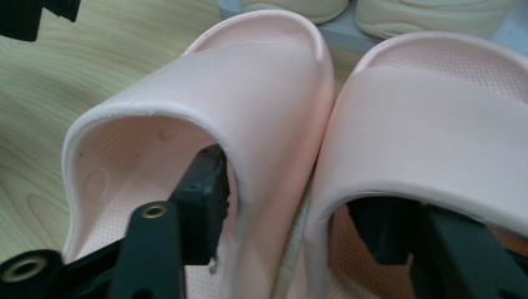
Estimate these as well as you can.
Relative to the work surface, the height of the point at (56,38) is 0.0 inches.
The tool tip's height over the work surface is 1.5 inches.
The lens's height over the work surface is 5.5 inches.
